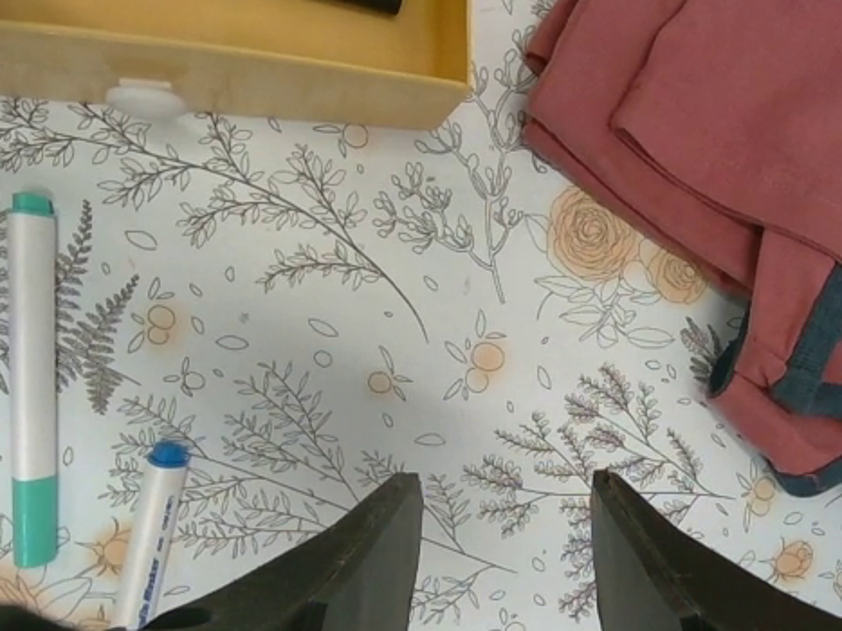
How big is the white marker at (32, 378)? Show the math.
True size ~ 12.3 cm
Edge pixels: (31, 193), (34, 565)
Size in the image = sqrt((34 - 31)**2 + (565 - 193)**2) = 372 px
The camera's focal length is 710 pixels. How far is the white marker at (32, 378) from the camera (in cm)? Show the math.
Distance from the camera = focal length * true size / size in the image = 710 * 12.3 / 372 = 23.5 cm
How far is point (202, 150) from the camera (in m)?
0.242
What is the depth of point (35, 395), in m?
0.232
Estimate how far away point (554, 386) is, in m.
0.283
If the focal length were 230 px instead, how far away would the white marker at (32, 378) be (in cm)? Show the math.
Distance from the camera = focal length * true size / size in the image = 230 * 12.3 / 372 = 7.6 cm
